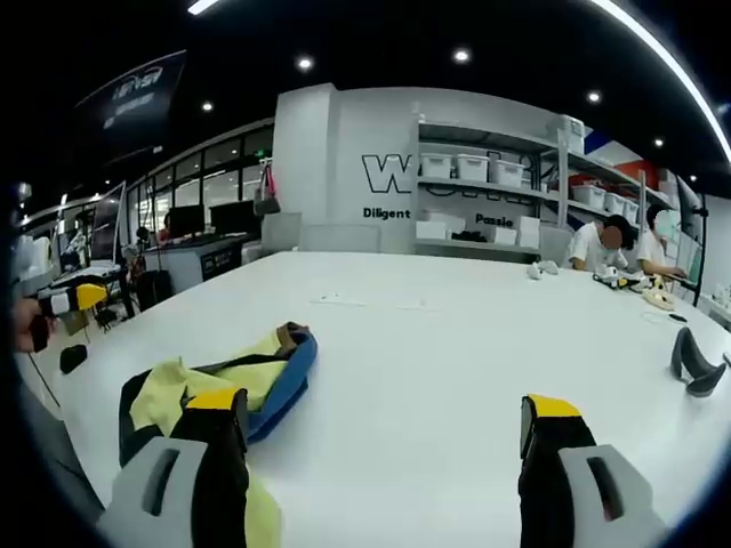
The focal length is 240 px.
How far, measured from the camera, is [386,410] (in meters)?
0.24

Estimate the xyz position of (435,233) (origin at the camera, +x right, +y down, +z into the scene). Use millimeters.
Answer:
(505, -474, 2101)

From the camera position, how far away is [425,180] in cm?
192.8

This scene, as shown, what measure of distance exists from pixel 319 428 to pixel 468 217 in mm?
2738

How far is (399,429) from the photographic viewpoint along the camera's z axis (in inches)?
8.26

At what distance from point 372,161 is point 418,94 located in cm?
108.2

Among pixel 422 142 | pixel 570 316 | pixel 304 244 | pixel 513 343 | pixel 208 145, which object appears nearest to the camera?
pixel 513 343

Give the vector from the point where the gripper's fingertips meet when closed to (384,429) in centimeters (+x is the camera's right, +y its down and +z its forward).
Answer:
(-0.7, 8.8, 8.2)

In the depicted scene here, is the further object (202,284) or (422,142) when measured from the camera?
(422,142)

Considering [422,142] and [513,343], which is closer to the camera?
[513,343]

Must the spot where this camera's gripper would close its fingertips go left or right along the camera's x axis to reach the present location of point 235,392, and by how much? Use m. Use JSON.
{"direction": "left", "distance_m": 0.077}

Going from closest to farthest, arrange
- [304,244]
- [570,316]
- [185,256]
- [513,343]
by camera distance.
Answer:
[513,343] → [570,316] → [304,244] → [185,256]

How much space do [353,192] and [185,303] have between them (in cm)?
243.0

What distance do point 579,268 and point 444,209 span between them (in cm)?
169.3

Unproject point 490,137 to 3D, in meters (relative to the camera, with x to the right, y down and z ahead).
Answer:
(1.108, -1.487, 1.894)

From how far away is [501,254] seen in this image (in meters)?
2.47

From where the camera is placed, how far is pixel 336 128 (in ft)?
7.84

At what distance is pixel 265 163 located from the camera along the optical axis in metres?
2.26

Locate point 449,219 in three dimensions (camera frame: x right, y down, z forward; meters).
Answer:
(0.686, -0.653, 2.247)

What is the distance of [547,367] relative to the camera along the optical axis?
0.29m

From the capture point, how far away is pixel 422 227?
6.801 ft

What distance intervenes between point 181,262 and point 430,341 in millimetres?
2366

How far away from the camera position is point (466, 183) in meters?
1.89

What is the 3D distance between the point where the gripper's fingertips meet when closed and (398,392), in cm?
15.4

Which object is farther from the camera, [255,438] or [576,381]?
[576,381]

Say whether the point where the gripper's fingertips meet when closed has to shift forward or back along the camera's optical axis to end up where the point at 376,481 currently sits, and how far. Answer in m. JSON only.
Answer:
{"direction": "forward", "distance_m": 0.024}

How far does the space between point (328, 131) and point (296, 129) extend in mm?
392
